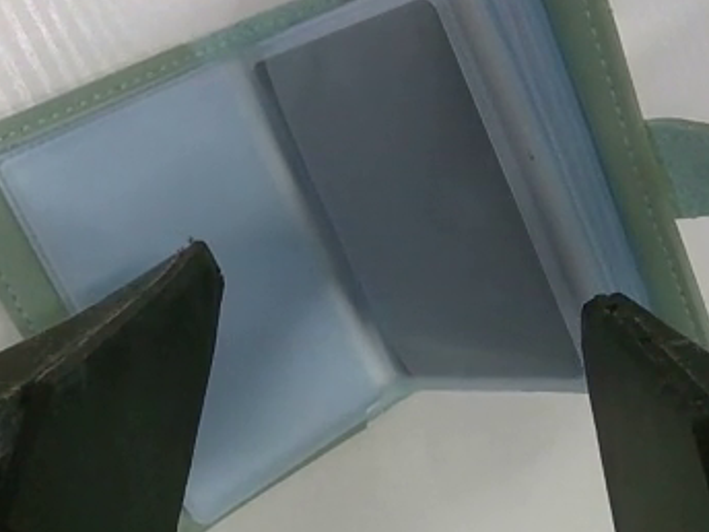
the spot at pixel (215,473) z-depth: 200 millimetres
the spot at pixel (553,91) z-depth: 142 millimetres
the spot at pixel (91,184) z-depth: 177 millimetres
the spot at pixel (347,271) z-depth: 202 millimetres
